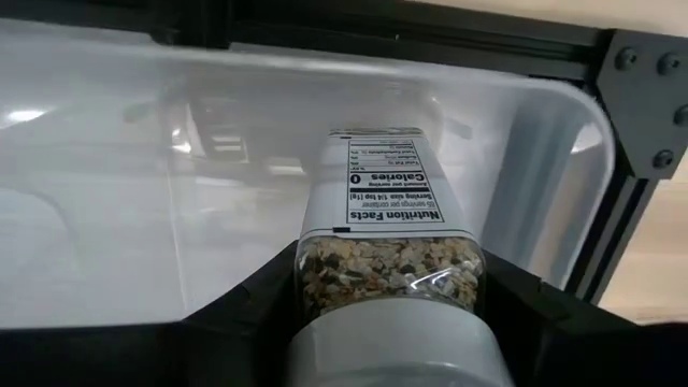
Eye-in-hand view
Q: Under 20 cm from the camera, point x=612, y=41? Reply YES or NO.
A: YES.
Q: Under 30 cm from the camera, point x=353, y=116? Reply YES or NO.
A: YES.
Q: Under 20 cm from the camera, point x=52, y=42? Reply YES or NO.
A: YES.
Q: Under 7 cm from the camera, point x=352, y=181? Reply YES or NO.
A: NO.
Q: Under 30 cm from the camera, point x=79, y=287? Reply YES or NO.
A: YES.
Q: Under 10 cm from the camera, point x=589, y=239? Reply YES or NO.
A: NO.
